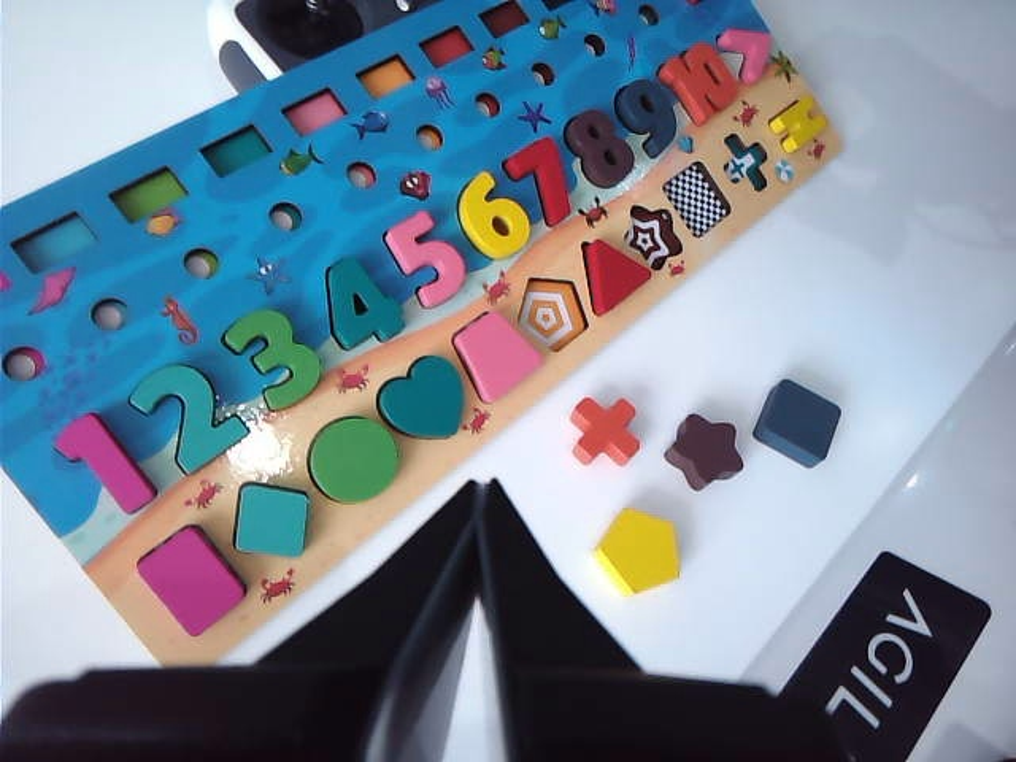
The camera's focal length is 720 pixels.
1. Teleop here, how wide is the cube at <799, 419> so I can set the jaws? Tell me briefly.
Width-wise, the cube at <799, 419> comes in at 3.4 cm.
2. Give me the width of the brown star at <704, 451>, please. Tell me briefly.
Side to side, the width of the brown star at <704, 451> is about 3.1 cm.
